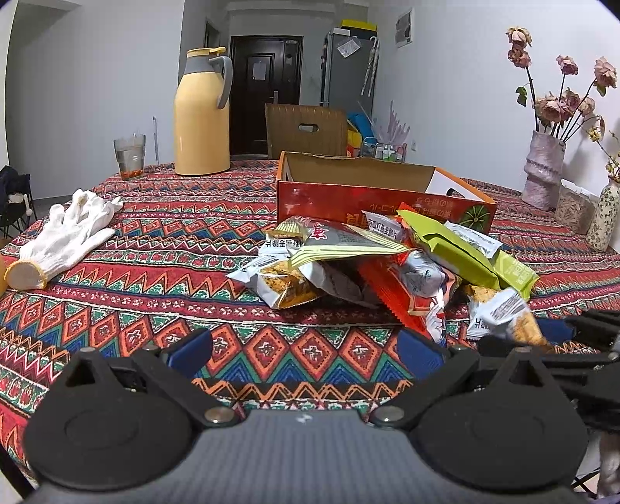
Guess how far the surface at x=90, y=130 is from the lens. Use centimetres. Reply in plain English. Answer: 223.5 cm from the camera.
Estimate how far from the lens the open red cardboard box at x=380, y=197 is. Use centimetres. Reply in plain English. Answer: Estimated at 35.0 cm.
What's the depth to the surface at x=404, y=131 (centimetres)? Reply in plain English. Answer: I'd say 205.8 cm.
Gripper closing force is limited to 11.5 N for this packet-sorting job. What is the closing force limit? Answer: The closing force limit is 11.5 N.
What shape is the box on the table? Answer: The box is rectangular.
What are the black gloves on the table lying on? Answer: The gloves are white; they're on a patterned tablecloth.
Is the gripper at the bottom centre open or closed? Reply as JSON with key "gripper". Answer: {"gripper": "open"}
